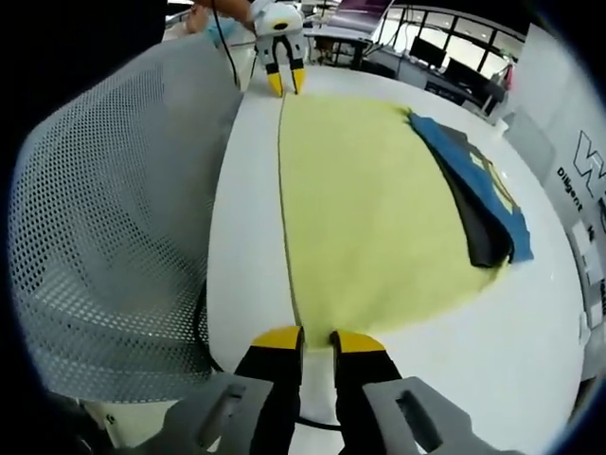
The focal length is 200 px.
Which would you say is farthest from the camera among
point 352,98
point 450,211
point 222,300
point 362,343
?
point 352,98

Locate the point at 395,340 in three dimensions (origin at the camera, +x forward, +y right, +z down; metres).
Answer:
(0.120, 0.057, 0.073)

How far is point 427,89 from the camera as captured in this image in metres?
1.412

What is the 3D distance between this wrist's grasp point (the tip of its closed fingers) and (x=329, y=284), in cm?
2.4

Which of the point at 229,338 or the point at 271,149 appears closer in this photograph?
the point at 229,338

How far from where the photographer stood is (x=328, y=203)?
0.558 feet

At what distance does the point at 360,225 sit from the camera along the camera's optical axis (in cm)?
16.3

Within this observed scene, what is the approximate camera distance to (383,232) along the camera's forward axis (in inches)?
6.38

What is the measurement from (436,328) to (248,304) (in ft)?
0.474

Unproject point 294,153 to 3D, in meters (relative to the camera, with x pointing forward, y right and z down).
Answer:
(0.200, -0.022, -0.090)

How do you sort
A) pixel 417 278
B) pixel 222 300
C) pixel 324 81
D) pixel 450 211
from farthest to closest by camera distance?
pixel 324 81, pixel 450 211, pixel 417 278, pixel 222 300

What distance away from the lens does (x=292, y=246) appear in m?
0.146

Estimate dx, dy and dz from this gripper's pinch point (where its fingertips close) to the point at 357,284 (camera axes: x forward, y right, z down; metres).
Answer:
(0.009, 0.019, -0.022)

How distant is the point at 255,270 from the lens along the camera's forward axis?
5.36 inches

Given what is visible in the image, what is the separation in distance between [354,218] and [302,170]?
0.231 ft

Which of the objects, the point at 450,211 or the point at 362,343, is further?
the point at 450,211

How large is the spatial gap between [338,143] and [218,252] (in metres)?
0.178

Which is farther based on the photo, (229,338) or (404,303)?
(404,303)

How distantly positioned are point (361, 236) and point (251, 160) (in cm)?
13.5

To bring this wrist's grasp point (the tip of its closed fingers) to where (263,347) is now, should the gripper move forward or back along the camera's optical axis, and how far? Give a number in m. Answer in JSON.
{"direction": "back", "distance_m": 0.041}

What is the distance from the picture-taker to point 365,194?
18.1 centimetres

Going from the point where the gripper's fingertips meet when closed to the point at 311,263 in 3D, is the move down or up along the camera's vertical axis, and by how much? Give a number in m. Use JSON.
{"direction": "up", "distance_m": 0.037}

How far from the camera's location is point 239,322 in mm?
117

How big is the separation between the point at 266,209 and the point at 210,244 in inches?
2.12

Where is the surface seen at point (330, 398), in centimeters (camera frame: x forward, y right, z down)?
(9.7, 1.1, 10.3)

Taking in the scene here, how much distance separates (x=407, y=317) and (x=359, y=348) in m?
0.062

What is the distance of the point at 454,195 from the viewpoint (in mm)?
206
